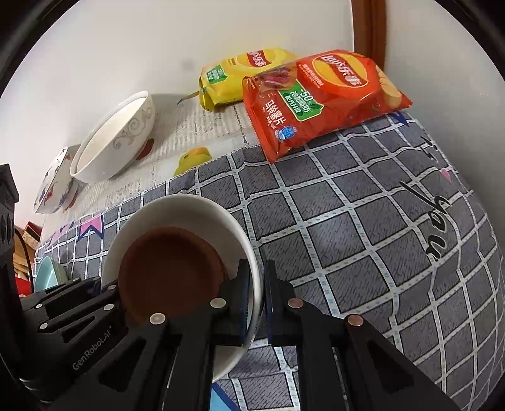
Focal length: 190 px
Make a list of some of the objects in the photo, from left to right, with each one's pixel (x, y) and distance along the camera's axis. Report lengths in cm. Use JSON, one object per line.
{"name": "brown bowl", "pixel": [171, 271], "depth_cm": 11.2}
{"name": "yellow chip bag", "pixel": [220, 83], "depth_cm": 22.3}
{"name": "red chip bag", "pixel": [288, 106], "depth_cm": 16.0}

